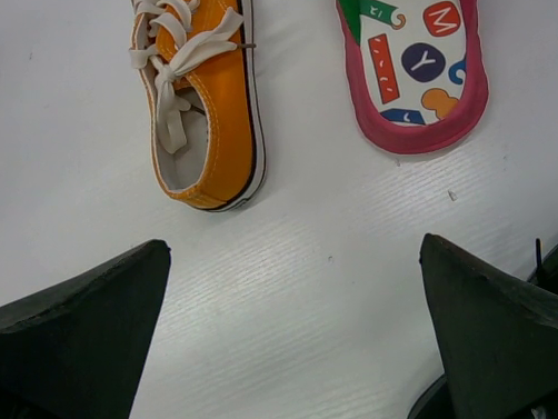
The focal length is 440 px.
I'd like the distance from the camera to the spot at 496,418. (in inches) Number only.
3.5
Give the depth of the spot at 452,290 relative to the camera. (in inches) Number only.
4.5
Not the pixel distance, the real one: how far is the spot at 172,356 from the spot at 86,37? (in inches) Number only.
10.5
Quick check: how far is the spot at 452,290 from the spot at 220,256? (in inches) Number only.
8.9
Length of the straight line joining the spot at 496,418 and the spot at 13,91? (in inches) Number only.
16.8
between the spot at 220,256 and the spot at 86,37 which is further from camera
spot at 86,37
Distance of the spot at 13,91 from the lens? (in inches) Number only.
15.2
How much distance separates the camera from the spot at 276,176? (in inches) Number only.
12.4
